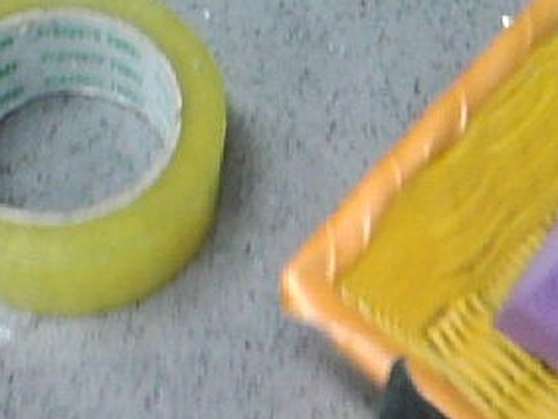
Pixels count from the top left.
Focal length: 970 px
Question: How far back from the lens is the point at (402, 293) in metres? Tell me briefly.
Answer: Estimated at 0.298 m.

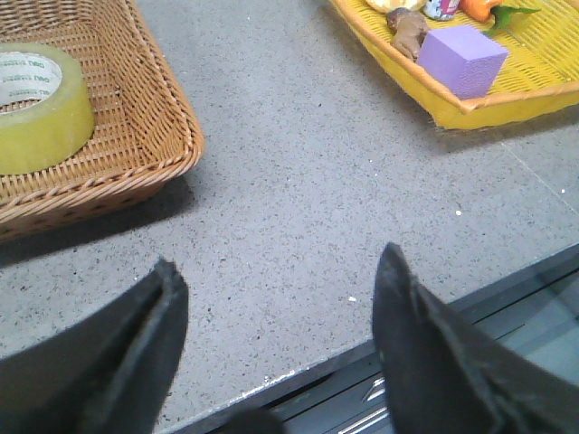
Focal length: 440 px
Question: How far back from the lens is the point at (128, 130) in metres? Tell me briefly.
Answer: Estimated at 0.404 m.

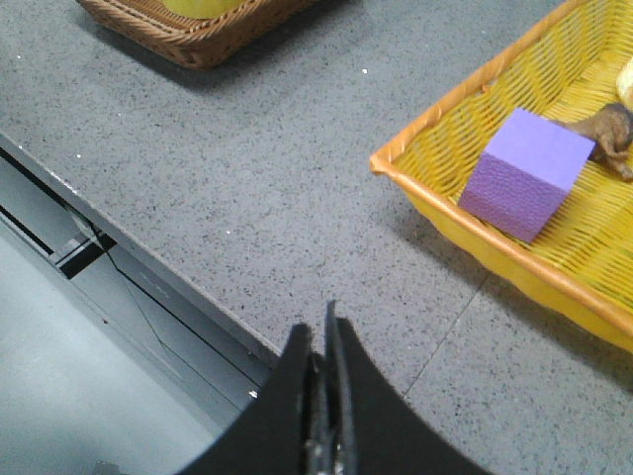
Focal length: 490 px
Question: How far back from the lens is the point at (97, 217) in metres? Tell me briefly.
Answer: Estimated at 0.403 m.

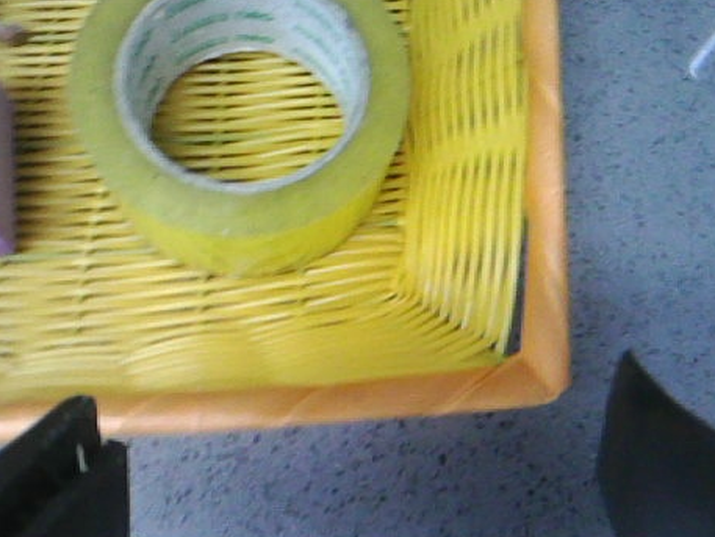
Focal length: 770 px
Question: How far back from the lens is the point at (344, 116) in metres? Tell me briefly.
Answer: Estimated at 0.292 m.

